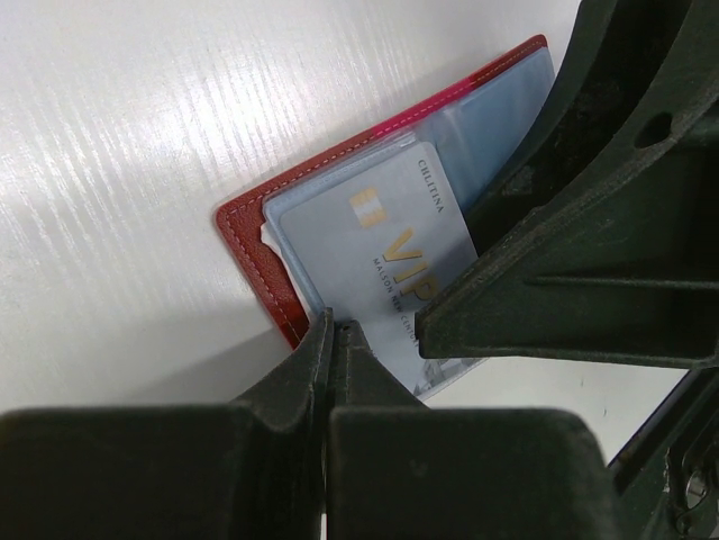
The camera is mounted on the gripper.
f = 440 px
What distance separates point (583, 102) from the camera? [cm] I'd estimate 13.6cm.
Point (214, 360) and point (82, 356): distance? [cm] 3.5cm
Checking: how far is point (214, 360) from my camera right now? [cm] It's about 13.4cm away.
Along the viewing direction, how far away is point (478, 344)? [cm] About 12.8cm.
how far point (478, 344) from point (583, 102)
[cm] Around 8.2cm, point to point.
How much farther from the viewer is point (235, 203) than point (28, 331)? [cm] It's 2.4cm farther away.
For point (82, 356) and point (439, 245), whose distance to the camera is larger? My answer is point (439, 245).
